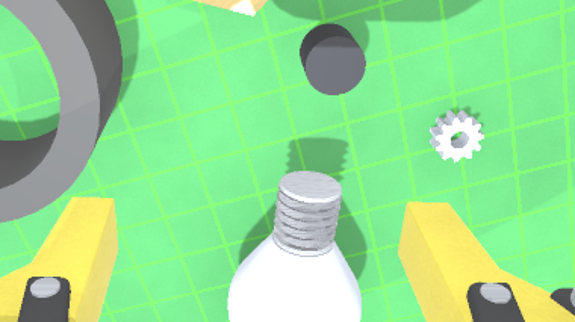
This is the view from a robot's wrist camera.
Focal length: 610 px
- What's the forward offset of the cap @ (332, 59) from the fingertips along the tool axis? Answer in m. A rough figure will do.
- approximately 0.11 m
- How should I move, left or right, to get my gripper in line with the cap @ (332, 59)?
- right
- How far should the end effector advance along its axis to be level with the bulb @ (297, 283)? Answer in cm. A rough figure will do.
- approximately 8 cm
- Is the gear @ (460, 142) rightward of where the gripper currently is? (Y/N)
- Y
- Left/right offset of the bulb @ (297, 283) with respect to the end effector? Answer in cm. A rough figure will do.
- right by 2 cm
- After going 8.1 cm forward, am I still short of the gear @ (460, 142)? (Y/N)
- Y
